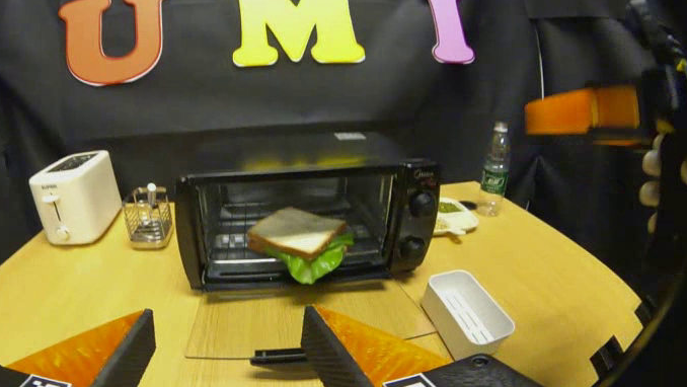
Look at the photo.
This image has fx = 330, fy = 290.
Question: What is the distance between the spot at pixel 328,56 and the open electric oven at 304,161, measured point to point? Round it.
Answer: approx. 0.47 m

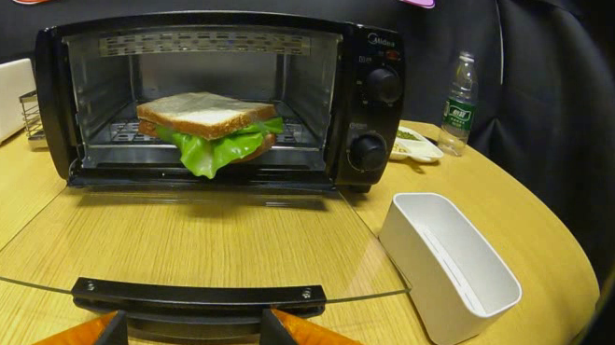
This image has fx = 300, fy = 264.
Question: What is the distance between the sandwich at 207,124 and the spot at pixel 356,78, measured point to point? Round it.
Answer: approx. 0.13 m

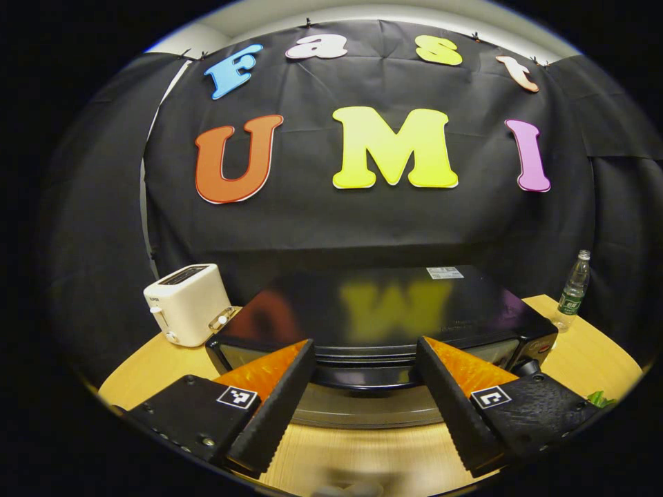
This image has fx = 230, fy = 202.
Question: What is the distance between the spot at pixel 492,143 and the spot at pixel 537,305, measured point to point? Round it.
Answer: approx. 0.53 m

